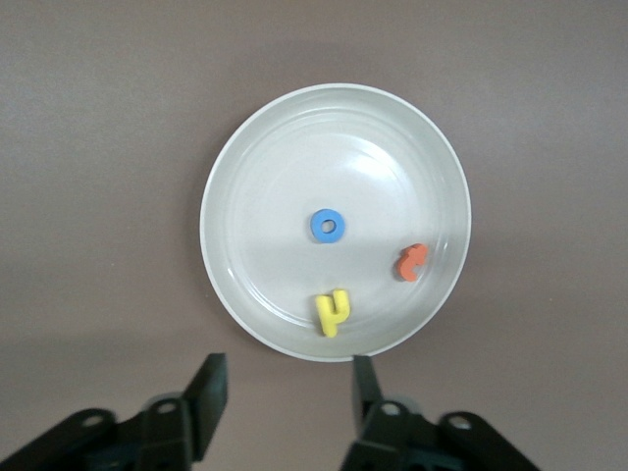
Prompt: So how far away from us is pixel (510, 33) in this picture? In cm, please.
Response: 30.0

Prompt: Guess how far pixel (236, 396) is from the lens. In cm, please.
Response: 29.7

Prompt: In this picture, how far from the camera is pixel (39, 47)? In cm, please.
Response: 23.9

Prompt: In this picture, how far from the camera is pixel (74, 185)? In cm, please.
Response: 25.4

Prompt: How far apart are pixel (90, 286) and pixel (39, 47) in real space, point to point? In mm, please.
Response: 158

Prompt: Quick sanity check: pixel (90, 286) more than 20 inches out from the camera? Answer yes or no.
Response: no

